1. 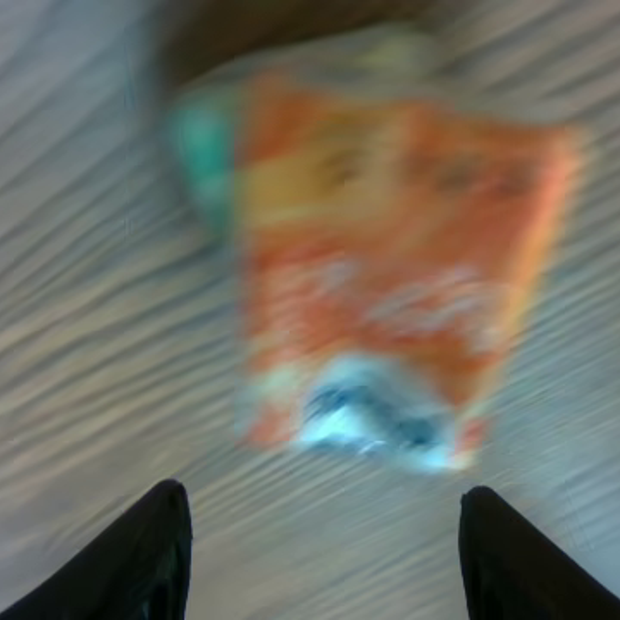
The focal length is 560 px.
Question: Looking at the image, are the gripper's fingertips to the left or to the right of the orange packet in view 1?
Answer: left

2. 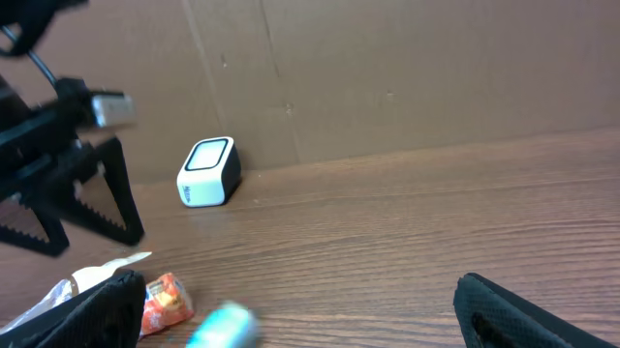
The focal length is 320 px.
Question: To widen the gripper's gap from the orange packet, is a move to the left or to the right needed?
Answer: right

